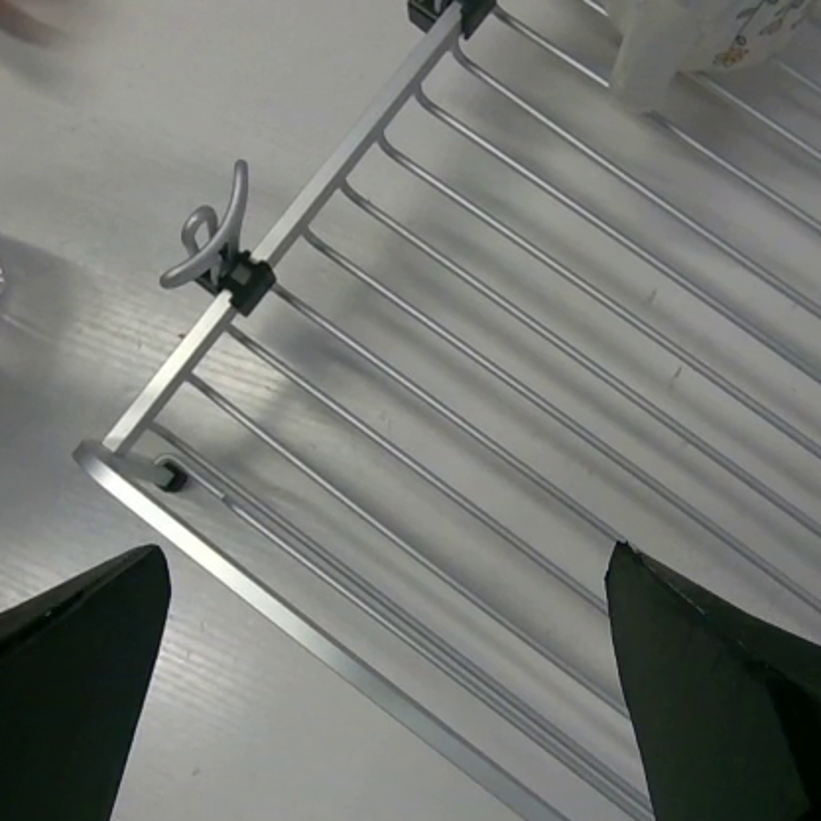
Turn this picture through a half turn: is the white mug at (674, 38) then on the left or right of it? Answer: left
The white mug at (674, 38) would end up on which side, left or right, if the picture were turned through 360°? Answer: right
